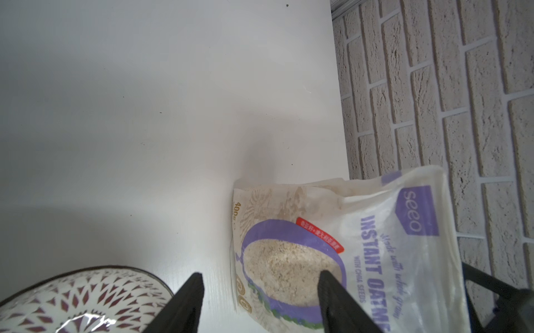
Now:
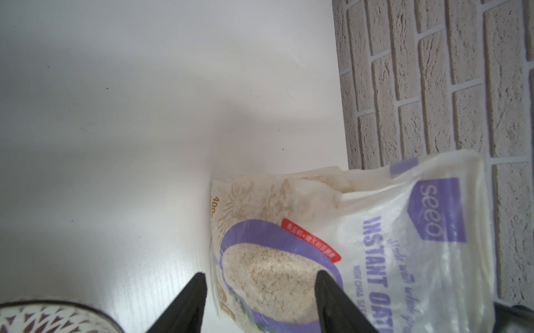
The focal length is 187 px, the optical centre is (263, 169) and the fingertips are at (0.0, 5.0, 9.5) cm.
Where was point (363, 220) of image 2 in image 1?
[360, 218]
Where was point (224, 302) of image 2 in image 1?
[242, 296]
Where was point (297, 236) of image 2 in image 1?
[308, 231]
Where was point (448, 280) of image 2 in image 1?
[428, 267]
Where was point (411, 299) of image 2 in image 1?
[400, 283]
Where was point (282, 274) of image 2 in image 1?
[296, 265]
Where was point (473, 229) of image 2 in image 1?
[443, 224]
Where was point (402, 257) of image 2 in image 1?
[392, 249]
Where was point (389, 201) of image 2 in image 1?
[380, 203]
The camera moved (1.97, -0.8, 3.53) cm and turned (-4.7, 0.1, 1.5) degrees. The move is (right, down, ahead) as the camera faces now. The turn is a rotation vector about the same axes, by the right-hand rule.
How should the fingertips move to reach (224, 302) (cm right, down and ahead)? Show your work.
In image 1: (242, 296)
Lens distortion: small
Without the rotation = (242, 296) rotated by (4.7, -0.1, -1.5) degrees = (246, 275)
Parallax in y = 275 − 302 = -27 px
Pixels from centre = 275 − 169 = 106 px
Depth = (focal length × move down − pixels from centre × move ahead) ÷ parallax = (187 × (-0.8) − 106 × 3.53) ÷ (-27) = (-149.6 − 374.18) ÷ (-27) = -523.78 ÷ (-27) = 19.4 cm
Right of the camera ≈ -4.1 cm
Down from the camera ≈ 13.0 cm
Offset = (right, down, depth) − fingertips = (-4.1, 13.0, 19.4) − (0.0, 5.0, 9.5) = (-4.1, 8.0, 9.9) cm
Would closing now pinch that exact spot? no
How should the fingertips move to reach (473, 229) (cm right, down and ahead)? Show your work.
In image 1: (443, 224)
Lens distortion: small
Without the rotation = (443, 224) rotated by (4.7, -0.1, -1.5) degrees = (440, 203)
Parallax in x = 440 − 473 = -33 px
Pixels from centre = 440 − 263 = 177 px
Depth = (focal length × move right − pixels from centre × move ahead) ÷ parallax = (187 × 1.97 − 177 × 3.53) ÷ (-33) = (368.39 − 624.81) ÷ (-33) = -256.42 ÷ (-33) = 7.8 cm
Right of the camera ≈ 8.8 cm
Down from the camera ≈ 2.3 cm
Offset = (right, down, depth) − fingertips = (8.8, 2.3, 7.8) − (0.0, 5.0, 9.5) = (8.8, -2.7, -1.7) cm
Would closing now pinch that exact spot? no
